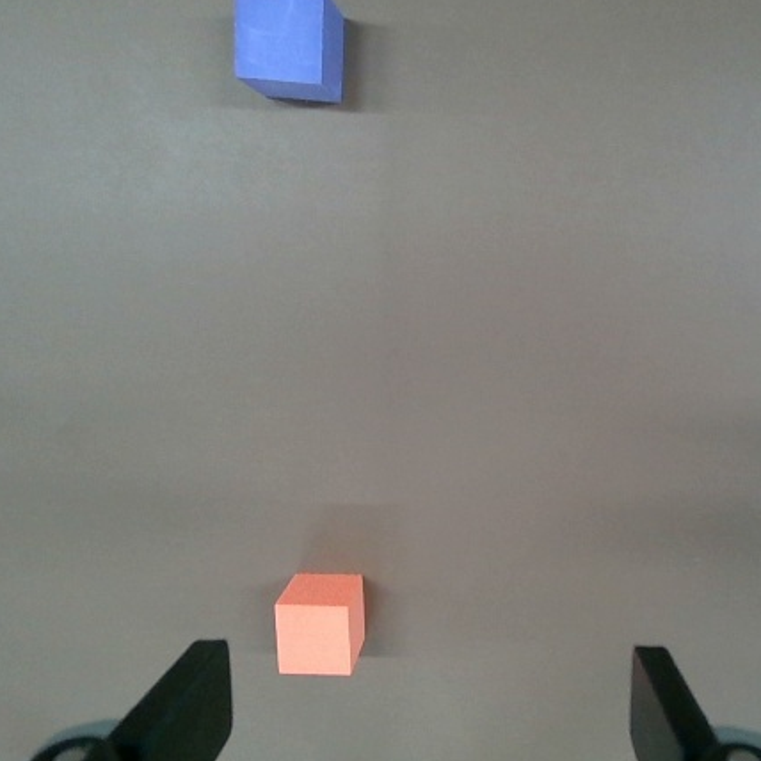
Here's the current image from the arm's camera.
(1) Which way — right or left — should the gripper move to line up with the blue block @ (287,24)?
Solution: left
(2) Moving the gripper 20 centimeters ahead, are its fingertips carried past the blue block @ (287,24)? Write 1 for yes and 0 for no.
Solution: 0
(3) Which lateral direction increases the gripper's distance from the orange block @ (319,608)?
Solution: right
